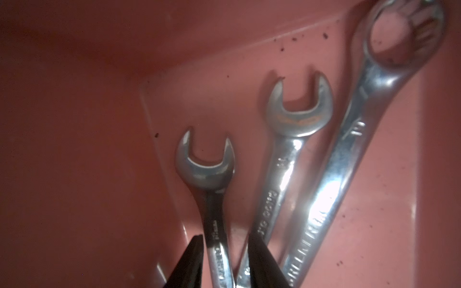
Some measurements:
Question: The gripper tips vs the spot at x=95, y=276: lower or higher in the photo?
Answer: The gripper tips are higher in the photo.

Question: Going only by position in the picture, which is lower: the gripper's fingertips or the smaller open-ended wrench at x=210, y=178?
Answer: In the picture, the gripper's fingertips appear lower than the smaller open-ended wrench at x=210, y=178.

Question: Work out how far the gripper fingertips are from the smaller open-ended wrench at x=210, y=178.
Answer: Close to 3.4cm.

